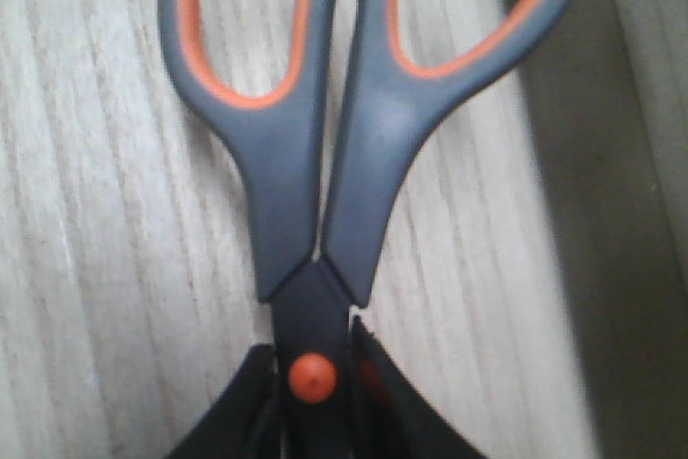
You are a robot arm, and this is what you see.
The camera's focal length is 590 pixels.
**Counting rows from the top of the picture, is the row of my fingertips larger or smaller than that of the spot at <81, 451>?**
smaller

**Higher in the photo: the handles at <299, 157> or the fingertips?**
the handles at <299, 157>

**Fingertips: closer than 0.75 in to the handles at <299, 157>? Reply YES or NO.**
NO

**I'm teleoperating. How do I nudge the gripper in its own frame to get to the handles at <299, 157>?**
left 0.4 cm, then up 4.5 cm, then forward 0.5 cm

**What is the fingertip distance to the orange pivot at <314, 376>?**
1.2 cm

